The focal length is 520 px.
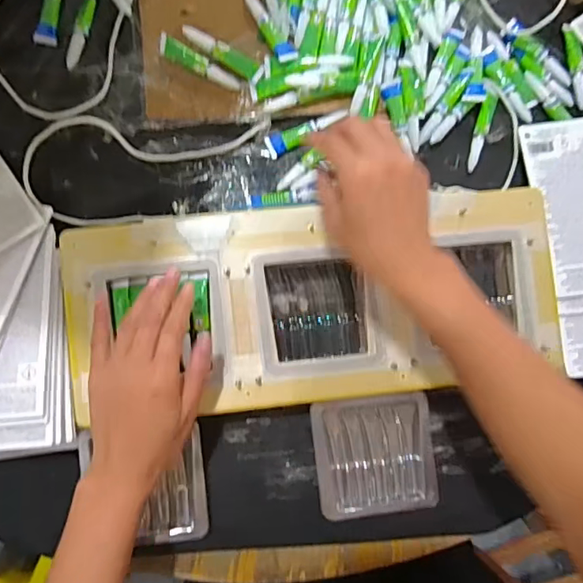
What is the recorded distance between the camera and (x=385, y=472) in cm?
46.6

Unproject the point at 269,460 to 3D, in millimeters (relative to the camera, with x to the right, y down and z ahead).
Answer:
(-20, 158, 479)

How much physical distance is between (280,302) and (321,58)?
0.231 m

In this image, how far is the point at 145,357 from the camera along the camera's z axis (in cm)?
37.4

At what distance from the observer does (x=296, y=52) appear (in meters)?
0.483

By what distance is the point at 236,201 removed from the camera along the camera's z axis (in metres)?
0.489

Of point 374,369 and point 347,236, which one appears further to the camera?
point 374,369

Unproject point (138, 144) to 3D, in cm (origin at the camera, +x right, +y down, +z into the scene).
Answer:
(-14.3, -13.7, 48.9)

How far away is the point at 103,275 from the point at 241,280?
118 millimetres

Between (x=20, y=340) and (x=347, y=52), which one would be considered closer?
(x=20, y=340)

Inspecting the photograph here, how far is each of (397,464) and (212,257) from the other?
248mm

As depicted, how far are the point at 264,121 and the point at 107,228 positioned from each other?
0.175 m

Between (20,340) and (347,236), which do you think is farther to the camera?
(20,340)

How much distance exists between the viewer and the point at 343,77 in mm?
492

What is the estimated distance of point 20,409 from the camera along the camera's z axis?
0.415m

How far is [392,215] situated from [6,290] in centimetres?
32.5

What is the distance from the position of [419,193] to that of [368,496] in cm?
27.0

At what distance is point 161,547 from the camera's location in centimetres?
46.3

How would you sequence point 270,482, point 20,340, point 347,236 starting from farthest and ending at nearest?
point 270,482 > point 20,340 > point 347,236

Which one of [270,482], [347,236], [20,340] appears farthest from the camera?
[270,482]

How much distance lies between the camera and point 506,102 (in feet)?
1.683

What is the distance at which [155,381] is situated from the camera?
36.8cm

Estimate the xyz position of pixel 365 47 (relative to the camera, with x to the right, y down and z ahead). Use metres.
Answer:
(0.069, -0.230, 0.498)
